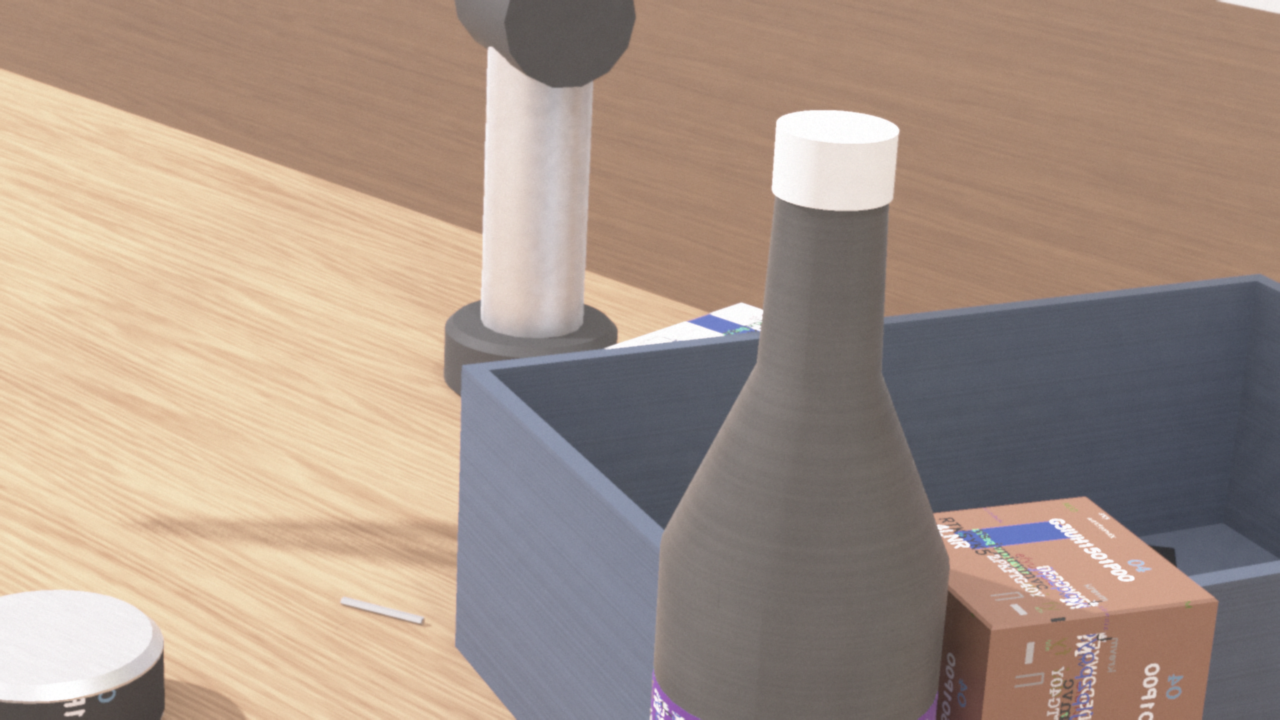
sensor-to-bottle located at (x=809, y=479) distance: 0.627 meters
Euclidean distance pixel (x=237, y=403) to pixel (x=509, y=288): 0.145 meters
distance from the bottle located at (x=809, y=479) to pixel (x=605, y=251): 3.231 meters
